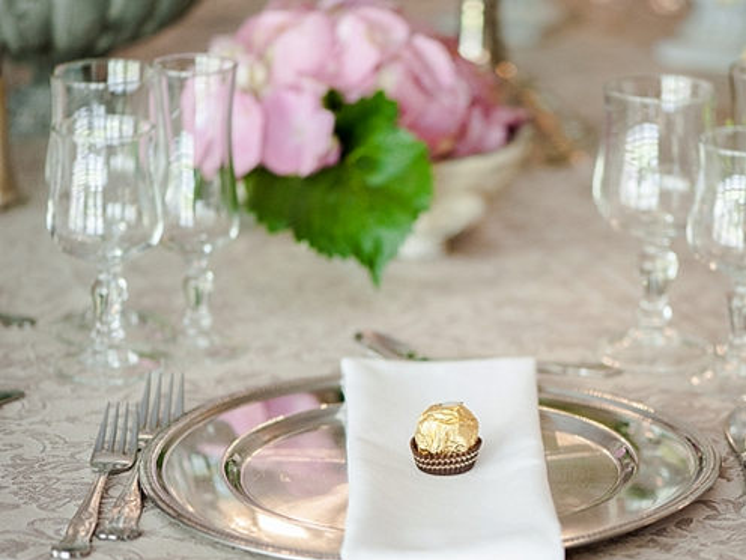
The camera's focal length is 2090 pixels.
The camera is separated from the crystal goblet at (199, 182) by 1.244 meters.
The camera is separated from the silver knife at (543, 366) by 1.248 meters.
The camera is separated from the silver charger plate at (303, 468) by 1.081 meters.
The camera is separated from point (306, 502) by 1.044 meters.
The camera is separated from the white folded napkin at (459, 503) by 1.035 meters.
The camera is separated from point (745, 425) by 1.150 meters.
